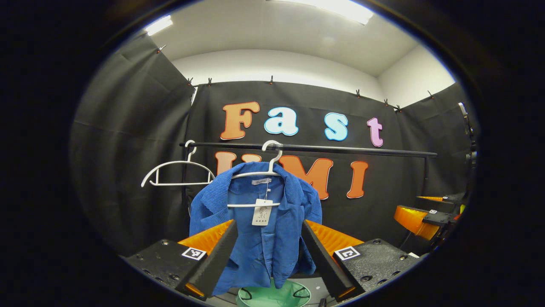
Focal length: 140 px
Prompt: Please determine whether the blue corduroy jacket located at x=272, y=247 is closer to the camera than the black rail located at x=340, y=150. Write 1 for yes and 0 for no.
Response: 0

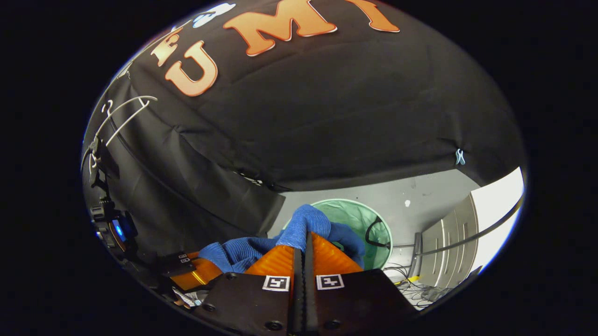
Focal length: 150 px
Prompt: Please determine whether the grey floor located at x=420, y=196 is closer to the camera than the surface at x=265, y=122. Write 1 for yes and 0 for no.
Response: 0

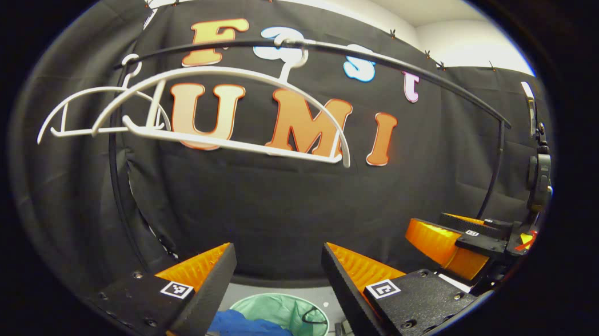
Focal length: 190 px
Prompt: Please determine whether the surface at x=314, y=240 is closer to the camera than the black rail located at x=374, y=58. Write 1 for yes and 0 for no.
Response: 0

